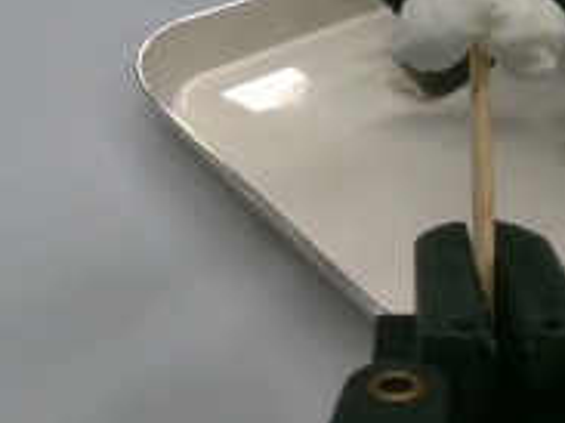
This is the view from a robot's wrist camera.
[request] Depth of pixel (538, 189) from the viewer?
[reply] 8in
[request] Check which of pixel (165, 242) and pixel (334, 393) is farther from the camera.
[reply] pixel (165, 242)
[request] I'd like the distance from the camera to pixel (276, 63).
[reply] 10in
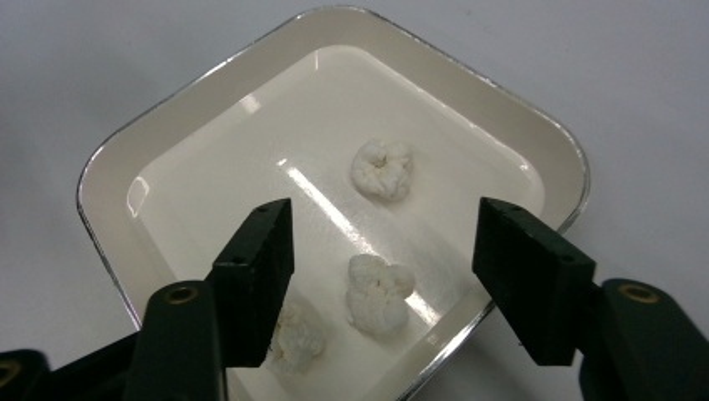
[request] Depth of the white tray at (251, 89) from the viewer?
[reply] 7in
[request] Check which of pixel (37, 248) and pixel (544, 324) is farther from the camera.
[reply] pixel (37, 248)
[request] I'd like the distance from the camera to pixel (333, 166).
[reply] 6in
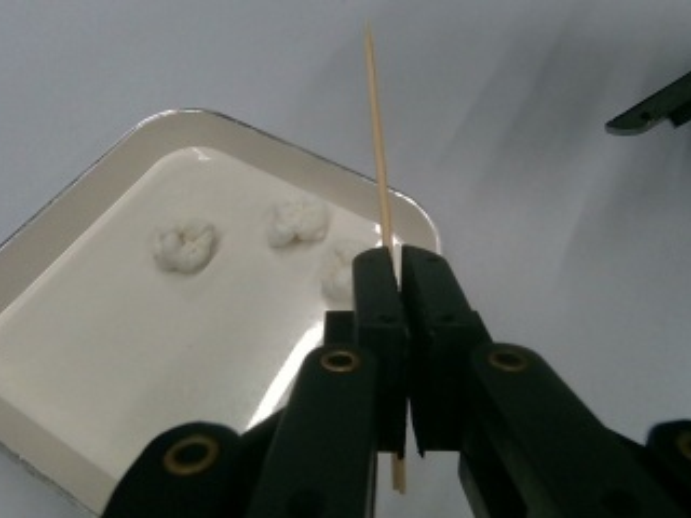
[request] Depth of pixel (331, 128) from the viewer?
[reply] 9in
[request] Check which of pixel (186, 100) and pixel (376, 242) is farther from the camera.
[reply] pixel (186, 100)
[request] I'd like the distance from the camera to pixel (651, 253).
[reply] 8in
